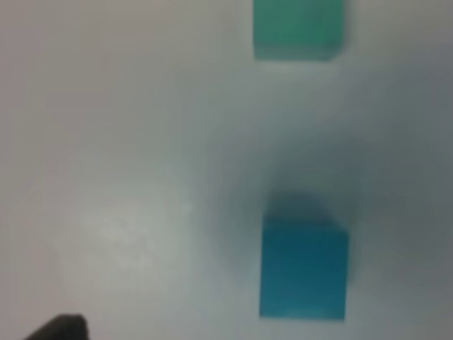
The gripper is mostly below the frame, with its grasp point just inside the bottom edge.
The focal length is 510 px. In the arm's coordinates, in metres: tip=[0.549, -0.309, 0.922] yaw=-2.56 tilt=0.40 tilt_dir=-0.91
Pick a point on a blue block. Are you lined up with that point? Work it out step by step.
Blue block: pixel (305, 253)
Going straight down, the gripper lands at: (268, 269)
Error right in the image: about 0.017 m
Error up in the image: about 0.007 m
Image right, in the arm's axes = (cos(yaw), sin(yaw)) = (cos(-2.56), sin(-2.56)) = (-0.836, -0.549)
Image up, in the arm's axes = (-sin(yaw), cos(yaw)) = (0.549, -0.836)
Move = error right * image right + error up * image up = 0.017 * (-0.836, -0.549) + 0.007 * (0.549, -0.836) = (-0.010, -0.015) m
New position = tip + move = (0.549, -0.309) + (-0.010, -0.015) = (0.539, -0.324) m
Length of the move = sqrt((-0.010)^2 + (-0.015)^2) = 0.018 m
Lined up (within 0.02 m)? 0.018 < 0.02, so yes
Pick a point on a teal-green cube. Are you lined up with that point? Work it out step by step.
Teal-green cube: pixel (299, 30)
Going straight down, the gripper lands at: (268, 269)
Error right in the image: about 0.013 m
Error up in the image: about 0.109 m
Image right, in the arm's axes = (cos(yaw), sin(yaw)) = (cos(-2.56), sin(-2.56)) = (-0.836, -0.549)
Image up, in the arm's axes = (-sin(yaw), cos(yaw)) = (0.549, -0.836)
Move = error right * image right + error up * image up = 0.013 * (-0.836, -0.549) + 0.109 * (0.549, -0.836) = (0.049, -0.098) m
New position = tip + move = (0.549, -0.309) + (0.049, -0.098) = (0.598, -0.407) m
Length of the move = sqrt(0.049^2 + (-0.098)^2) = 0.110 m
Lined up (within 0.02 m)? 0.110 >= 0.02, so no
